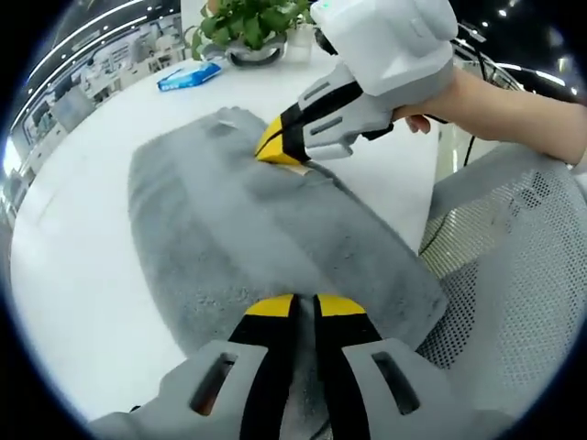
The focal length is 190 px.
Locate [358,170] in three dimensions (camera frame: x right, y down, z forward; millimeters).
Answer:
(61, -47, 201)

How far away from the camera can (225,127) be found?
0.211m

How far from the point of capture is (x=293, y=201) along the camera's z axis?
156 millimetres

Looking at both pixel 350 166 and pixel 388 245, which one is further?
pixel 350 166

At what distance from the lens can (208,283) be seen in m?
0.112

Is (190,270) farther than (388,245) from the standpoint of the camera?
No

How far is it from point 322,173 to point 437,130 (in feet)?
1.075

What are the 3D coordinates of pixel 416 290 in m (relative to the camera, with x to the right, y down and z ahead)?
(0.085, 0.056, 0.117)

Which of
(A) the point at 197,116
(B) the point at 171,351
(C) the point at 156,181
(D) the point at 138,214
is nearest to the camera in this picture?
(B) the point at 171,351

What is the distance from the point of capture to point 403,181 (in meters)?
0.201

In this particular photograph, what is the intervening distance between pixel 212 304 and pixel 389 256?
0.418 ft

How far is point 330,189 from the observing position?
164 millimetres

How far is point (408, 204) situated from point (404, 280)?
9.1 centimetres

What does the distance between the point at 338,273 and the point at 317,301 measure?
0.097ft

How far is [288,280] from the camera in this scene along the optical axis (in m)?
0.121

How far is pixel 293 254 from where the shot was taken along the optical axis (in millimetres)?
131

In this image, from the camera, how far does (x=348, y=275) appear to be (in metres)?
0.125

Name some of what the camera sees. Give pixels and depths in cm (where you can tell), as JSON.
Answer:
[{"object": "white table", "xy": [73, 275]}, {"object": "potted plant", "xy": [252, 23]}, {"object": "blue packet", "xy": [188, 77], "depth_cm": 32.9}]
